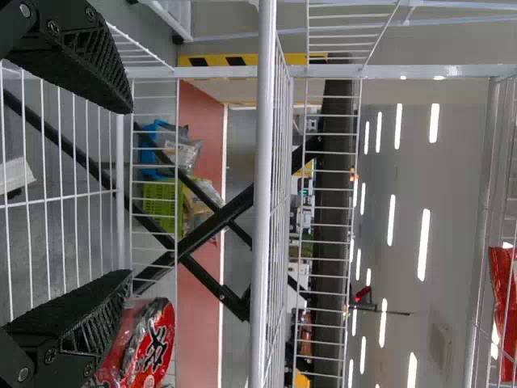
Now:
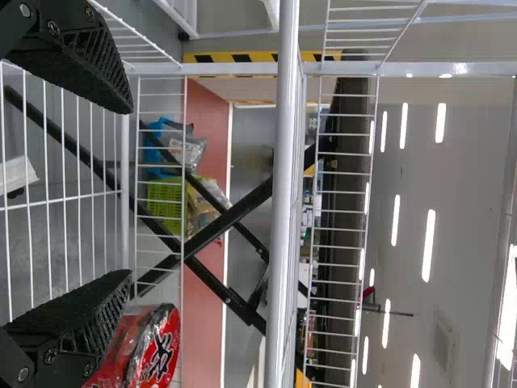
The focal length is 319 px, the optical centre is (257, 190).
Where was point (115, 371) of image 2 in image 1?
[112, 361]
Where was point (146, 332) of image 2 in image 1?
[141, 324]
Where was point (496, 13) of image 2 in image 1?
[483, 16]
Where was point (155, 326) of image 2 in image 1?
[150, 319]
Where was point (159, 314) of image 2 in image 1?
[154, 307]
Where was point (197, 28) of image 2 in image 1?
[191, 31]
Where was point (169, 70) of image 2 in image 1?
[162, 74]
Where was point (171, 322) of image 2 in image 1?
[166, 316]
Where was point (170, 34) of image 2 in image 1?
[164, 37]
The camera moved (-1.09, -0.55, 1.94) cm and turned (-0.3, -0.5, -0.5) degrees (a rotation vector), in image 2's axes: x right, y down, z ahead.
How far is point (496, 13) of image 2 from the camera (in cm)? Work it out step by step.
Match in image 1: (483, 16)
Lens distortion: small
Without the rotation = (483, 16) rotated by (0.3, 0.5, 0.5) degrees = (489, 15)
Disparity in x = 489 - 496 = -7 px, too small to triangulate
Depth ≈ 124.5 cm
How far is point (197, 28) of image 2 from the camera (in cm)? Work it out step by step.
Match in image 1: (191, 31)
Lens distortion: small
Without the rotation = (191, 31) rotated by (0.3, 0.5, 0.5) degrees = (195, 29)
Disparity in x = 195 - 197 = -2 px, too small to triangulate
Depth ≈ 147.5 cm
